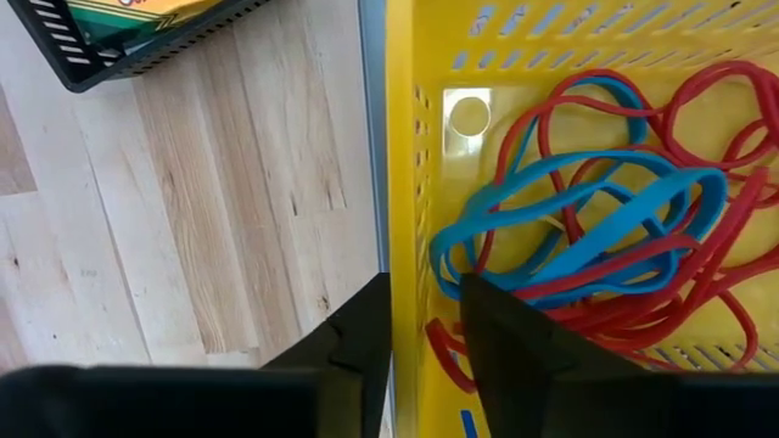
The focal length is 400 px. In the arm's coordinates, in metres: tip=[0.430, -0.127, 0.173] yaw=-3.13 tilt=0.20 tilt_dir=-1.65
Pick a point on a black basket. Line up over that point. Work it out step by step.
Black basket: pixel (85, 66)
Going straight down, the gripper lands at: (421, 262)
Offset right in the picture ≈ -0.185 m
Offset up in the picture ≈ 0.088 m
Picture right, in the arm's axes = (cos(yaw), sin(yaw)) = (cos(-3.13), sin(-3.13)) = (-1.000, -0.012)
Picture up, in the arm's axes = (-sin(yaw), cos(yaw)) = (0.012, -1.000)
Move = offset right * picture right + offset up * picture up = -0.185 * (-1.000, -0.012) + 0.088 * (0.012, -1.000) = (0.186, -0.086) m
Target = tip + move = (0.430, -0.127) + (0.186, -0.086) = (0.616, -0.213) m
Distance to move = sqrt(0.186^2 + (-0.086)^2) = 0.205 m
Lined up to begin with (within 0.02 m)? 0.205 >= 0.02, so no
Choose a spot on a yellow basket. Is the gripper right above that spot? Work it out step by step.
Yellow basket: pixel (496, 49)
Going straight down, the gripper lands at: (421, 262)
Offset right in the picture ≈ 0.025 m
Offset up in the picture ≈ 0.071 m
Picture right, in the arm's axes = (cos(yaw), sin(yaw)) = (cos(-3.13), sin(-3.13)) = (-1.000, -0.012)
Picture up, in the arm's axes = (-sin(yaw), cos(yaw)) = (0.012, -1.000)
Move = offset right * picture right + offset up * picture up = 0.025 * (-1.000, -0.012) + 0.071 * (0.012, -1.000) = (-0.024, -0.071) m
Target = tip + move = (0.430, -0.127) + (-0.024, -0.071) = (0.406, -0.198) m
Distance to move = sqrt((-0.024)^2 + (-0.071)^2) = 0.075 m
Lined up (within 0.02 m)? 0.075 >= 0.02, so no
